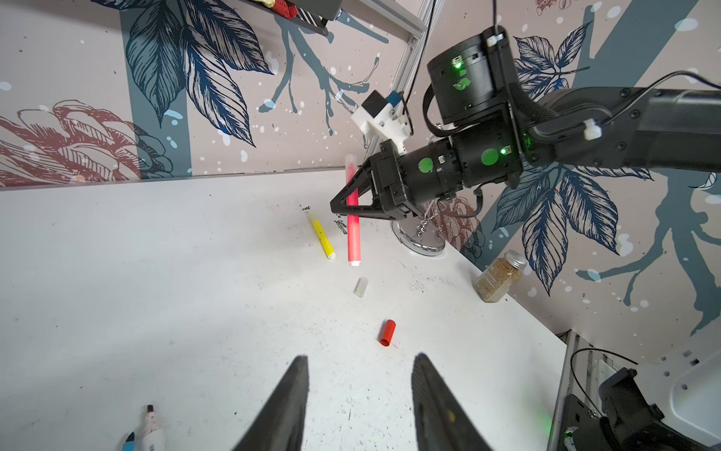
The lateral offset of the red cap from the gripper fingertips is 49 mm to the right.
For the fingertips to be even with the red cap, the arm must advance 228 mm.
